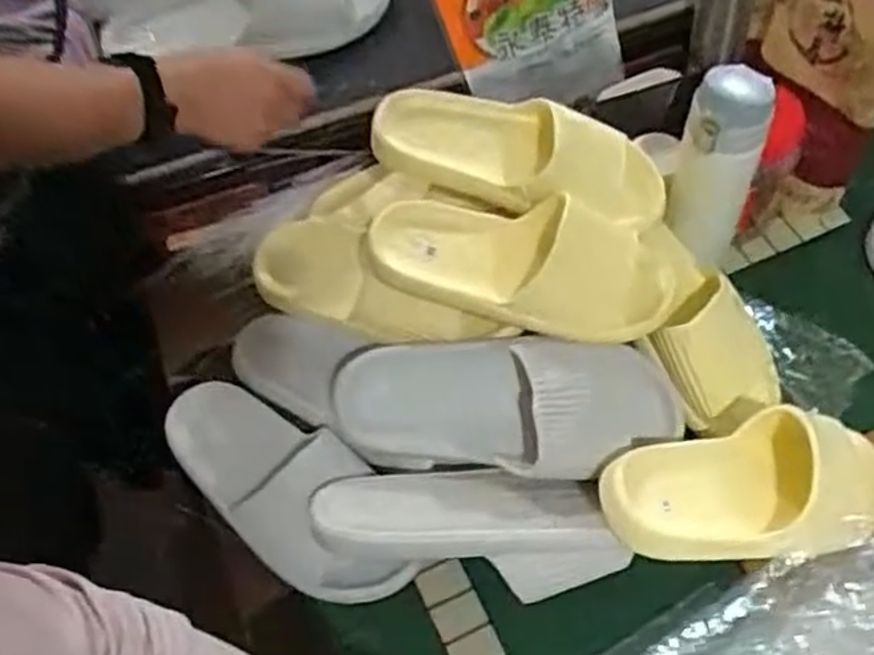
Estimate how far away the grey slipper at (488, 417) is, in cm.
70.3
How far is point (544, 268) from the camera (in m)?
0.675
